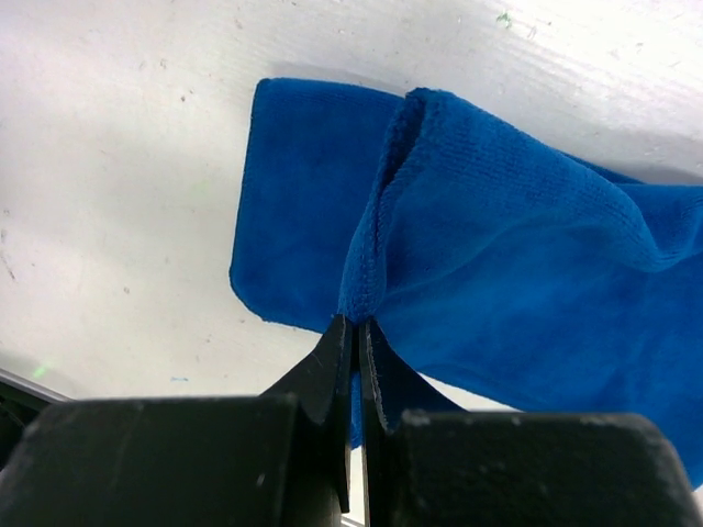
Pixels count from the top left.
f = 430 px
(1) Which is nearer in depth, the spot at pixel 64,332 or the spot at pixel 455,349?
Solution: spot at pixel 455,349
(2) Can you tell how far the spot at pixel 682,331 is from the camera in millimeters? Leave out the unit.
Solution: 213
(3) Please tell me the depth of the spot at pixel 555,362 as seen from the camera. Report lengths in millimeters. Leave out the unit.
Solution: 235
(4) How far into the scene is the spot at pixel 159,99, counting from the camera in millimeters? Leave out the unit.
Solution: 224
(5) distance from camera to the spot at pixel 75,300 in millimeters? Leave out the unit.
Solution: 312
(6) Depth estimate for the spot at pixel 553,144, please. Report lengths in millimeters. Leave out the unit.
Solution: 195
